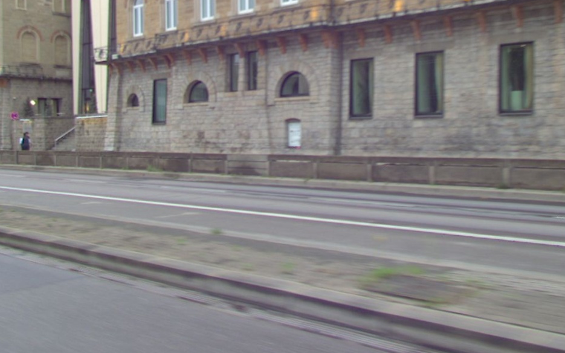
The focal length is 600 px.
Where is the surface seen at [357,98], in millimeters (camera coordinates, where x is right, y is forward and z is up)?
(2985, 23901, 3043)

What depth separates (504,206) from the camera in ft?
46.4

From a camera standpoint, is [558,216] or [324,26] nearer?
[558,216]

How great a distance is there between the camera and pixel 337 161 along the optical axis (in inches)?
772

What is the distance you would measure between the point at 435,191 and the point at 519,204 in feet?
7.41

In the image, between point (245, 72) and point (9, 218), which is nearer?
point (9, 218)

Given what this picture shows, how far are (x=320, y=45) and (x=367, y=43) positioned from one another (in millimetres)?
1938

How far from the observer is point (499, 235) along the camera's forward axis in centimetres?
975

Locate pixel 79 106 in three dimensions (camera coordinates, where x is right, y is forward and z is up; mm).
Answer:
(-15665, 45952, 5224)

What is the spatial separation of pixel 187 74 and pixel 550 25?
16775 mm

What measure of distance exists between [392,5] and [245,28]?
23.6 feet

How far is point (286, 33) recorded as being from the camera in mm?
25095

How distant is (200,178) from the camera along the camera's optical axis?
23305 mm

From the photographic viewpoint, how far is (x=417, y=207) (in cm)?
1429

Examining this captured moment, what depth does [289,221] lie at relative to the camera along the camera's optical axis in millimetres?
11424

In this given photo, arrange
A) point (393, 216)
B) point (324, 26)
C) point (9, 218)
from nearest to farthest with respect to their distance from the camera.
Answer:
point (9, 218)
point (393, 216)
point (324, 26)

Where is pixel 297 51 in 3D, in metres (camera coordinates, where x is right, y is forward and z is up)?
(0.61, 24.78, 5.05)

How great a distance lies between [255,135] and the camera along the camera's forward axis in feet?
85.6

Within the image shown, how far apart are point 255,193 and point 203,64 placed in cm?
1198

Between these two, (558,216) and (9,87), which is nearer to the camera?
(558,216)

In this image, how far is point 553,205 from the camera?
14835 millimetres

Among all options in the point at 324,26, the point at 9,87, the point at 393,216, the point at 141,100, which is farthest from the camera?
the point at 9,87

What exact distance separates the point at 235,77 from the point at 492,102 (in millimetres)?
12145
